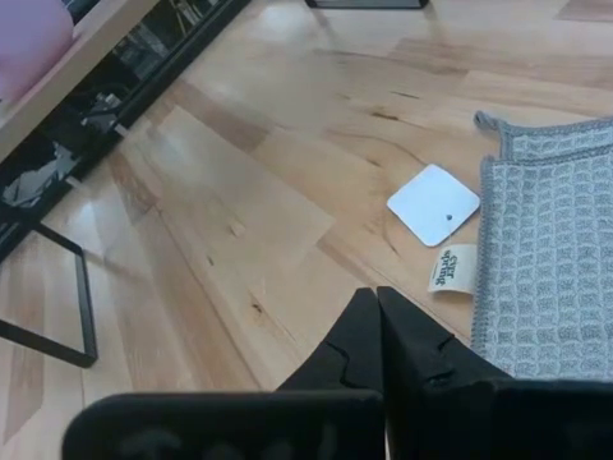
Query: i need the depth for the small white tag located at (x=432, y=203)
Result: Around 0.220m.
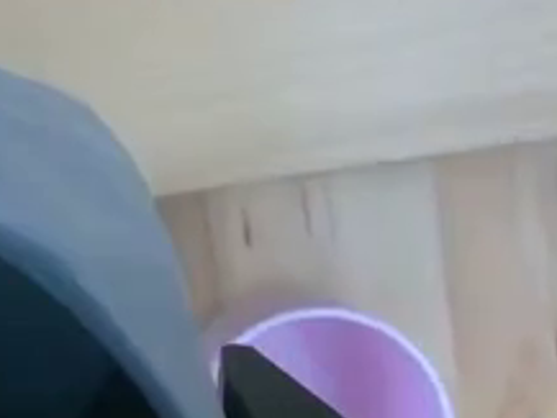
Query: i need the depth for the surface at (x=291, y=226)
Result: Around 0.373m.
